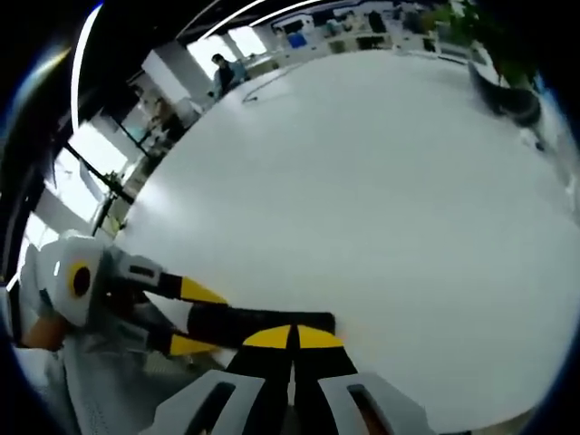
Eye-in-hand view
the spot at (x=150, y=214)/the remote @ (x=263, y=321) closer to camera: The remote @ (x=263, y=321).
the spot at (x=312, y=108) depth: 318mm.
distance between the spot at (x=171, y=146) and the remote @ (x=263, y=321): 2587mm.
